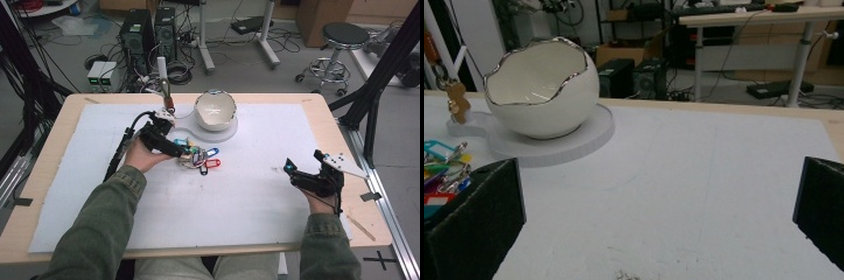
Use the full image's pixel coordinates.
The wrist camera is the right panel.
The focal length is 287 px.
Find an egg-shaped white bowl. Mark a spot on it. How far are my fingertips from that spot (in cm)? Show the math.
Where the fingertips would meet: at (650, 179), depth ≈ 11.2 cm
Egg-shaped white bowl: at (541, 90), depth ≈ 38.9 cm
Ahead = object depth - fingertip depth = 38.9 - 11.2 = 27.7 cm
Right of the fingertips ≈ -12.6 cm
Down from the fingertips ≈ -10.2 cm
Distance = √(ahead² + right² + down²) = √(27.7² + (-12.6)² + (-10.2)²) = 32.1 cm
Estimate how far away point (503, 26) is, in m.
2.507
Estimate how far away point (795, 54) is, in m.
1.634
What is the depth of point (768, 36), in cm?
199.9
